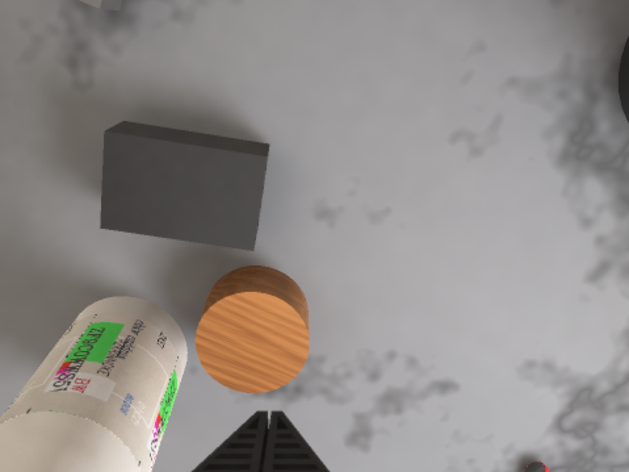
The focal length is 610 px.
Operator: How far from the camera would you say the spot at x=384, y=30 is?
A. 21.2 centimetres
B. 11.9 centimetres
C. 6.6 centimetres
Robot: A. 21.2 centimetres
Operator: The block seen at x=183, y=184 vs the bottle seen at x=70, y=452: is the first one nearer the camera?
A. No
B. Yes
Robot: A. No
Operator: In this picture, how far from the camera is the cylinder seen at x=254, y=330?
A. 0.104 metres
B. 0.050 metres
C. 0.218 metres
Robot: C. 0.218 metres
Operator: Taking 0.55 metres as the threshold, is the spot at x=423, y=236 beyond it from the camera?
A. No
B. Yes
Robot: A. No
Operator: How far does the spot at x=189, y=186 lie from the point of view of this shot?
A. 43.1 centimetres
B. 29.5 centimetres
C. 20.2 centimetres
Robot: C. 20.2 centimetres
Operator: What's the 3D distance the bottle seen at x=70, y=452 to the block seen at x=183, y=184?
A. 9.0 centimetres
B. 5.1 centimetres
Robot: A. 9.0 centimetres
